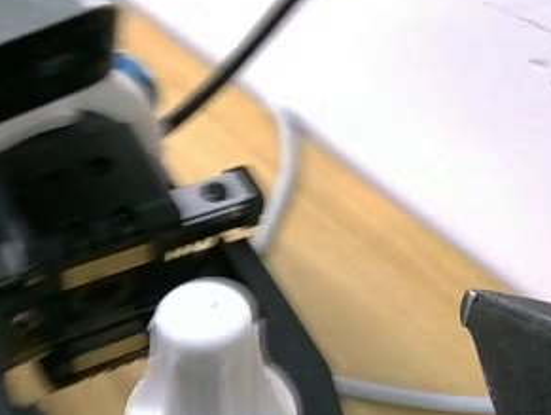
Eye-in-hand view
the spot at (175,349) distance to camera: 95 millimetres
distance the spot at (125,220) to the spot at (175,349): 62 millimetres
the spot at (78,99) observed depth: 160 millimetres
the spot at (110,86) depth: 165 millimetres
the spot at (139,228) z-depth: 150 millimetres
